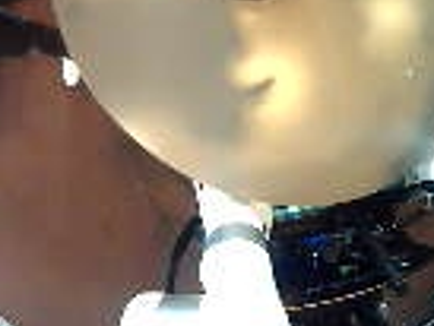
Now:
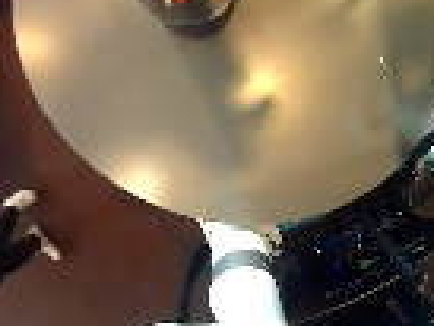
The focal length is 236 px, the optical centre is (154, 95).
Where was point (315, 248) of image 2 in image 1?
[299, 245]
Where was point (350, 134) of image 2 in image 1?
[362, 133]
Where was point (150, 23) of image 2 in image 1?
out of view
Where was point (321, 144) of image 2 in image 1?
[334, 134]
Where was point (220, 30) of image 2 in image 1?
out of view
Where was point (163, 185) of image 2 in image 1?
[170, 140]
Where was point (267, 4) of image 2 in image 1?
out of view
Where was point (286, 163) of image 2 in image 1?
[298, 145]
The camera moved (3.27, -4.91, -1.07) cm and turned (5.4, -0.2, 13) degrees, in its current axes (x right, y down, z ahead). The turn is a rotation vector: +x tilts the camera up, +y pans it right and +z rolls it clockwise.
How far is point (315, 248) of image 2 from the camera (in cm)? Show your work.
Same point in image 1: (299, 245)
Lens distortion: too large to triangulate
Depth ≈ 39.2 cm
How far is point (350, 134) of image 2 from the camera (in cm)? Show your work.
Same point in image 1: (362, 133)
Lens distortion: too large to triangulate
Depth ≈ 29.8 cm
